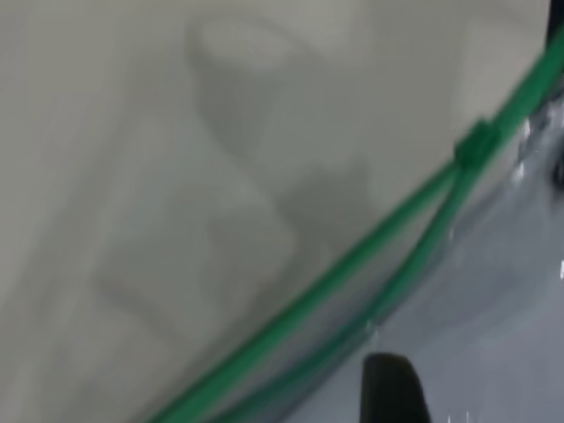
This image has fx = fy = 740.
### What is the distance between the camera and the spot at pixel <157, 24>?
The depth is 361 millimeters.

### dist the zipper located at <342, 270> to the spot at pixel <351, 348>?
Best guess: 36 millimeters.

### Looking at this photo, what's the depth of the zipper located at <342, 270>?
Estimated at 329 millimeters.

